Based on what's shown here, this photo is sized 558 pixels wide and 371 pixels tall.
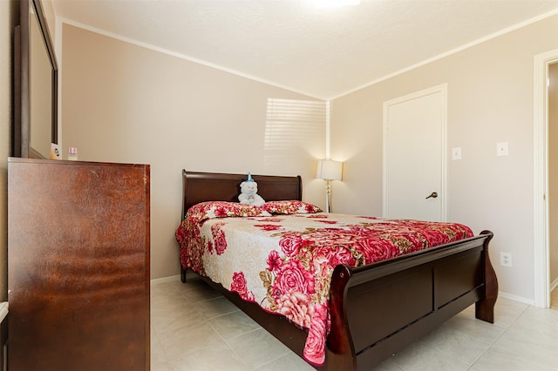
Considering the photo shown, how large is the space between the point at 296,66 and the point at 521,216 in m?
2.67

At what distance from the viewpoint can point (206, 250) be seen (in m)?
2.28

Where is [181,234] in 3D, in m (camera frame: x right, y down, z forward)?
(-0.99, 0.50, 2.78)

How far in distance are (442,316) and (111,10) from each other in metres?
3.30

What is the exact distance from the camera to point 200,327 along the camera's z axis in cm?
192

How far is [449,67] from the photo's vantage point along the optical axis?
2.91m

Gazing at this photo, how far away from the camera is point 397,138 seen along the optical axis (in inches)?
134

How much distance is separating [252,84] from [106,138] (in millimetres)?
1798

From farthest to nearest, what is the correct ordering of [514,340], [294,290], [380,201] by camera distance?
[380,201] → [514,340] → [294,290]

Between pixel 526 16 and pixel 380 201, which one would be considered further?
pixel 380 201

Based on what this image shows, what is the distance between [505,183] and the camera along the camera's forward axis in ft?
8.18

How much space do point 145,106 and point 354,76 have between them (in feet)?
8.18

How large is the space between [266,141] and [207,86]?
98cm

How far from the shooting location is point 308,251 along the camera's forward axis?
131 centimetres

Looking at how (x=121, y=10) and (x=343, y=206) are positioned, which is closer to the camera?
(x=121, y=10)

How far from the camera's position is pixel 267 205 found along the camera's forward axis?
3.05 metres

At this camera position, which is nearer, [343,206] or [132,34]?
[132,34]

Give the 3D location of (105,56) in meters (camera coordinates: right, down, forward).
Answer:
(-1.64, -1.22, 2.58)

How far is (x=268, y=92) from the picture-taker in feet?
12.0

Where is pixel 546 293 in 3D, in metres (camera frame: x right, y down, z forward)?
(2.19, 0.89, 2.25)

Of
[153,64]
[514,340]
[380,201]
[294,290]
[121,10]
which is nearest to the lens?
[294,290]

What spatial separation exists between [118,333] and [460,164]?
3.14 metres

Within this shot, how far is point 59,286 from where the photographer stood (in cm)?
96
